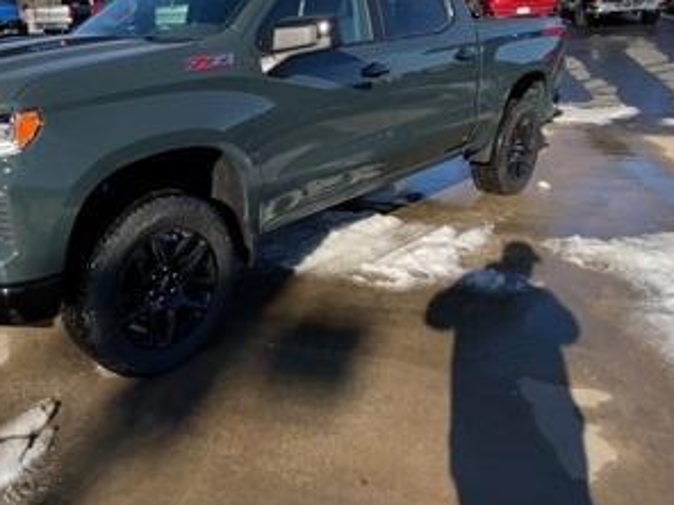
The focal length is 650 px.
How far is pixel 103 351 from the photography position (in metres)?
2.68

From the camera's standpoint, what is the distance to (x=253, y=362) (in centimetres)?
313

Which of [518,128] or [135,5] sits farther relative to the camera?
[518,128]

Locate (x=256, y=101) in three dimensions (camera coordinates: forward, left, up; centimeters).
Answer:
(298, 38, 71)

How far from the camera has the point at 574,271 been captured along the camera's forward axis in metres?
4.24

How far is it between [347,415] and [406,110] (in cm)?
201

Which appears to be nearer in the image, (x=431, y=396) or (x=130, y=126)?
(x=130, y=126)

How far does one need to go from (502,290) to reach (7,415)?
2649 millimetres

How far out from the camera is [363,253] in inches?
171

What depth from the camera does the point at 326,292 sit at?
3.82 m

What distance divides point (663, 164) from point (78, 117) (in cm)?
595

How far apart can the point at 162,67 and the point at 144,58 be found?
85 millimetres

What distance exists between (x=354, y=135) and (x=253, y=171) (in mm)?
826

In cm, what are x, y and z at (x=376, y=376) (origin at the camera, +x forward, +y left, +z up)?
(308, -15, -53)

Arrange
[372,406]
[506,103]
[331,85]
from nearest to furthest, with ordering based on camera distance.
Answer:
[372,406], [331,85], [506,103]

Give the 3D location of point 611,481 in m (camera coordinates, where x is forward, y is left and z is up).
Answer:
(2.57, -0.89, -0.75)

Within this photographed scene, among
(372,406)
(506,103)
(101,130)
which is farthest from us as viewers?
(506,103)

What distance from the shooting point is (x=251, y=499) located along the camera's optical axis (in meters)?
2.35

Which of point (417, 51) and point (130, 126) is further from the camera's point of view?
point (417, 51)

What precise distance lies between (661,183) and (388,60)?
3.35 metres

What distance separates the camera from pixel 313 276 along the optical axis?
4.01 meters

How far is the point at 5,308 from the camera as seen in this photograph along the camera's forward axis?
2.25m

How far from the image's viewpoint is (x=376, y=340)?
11.0 feet
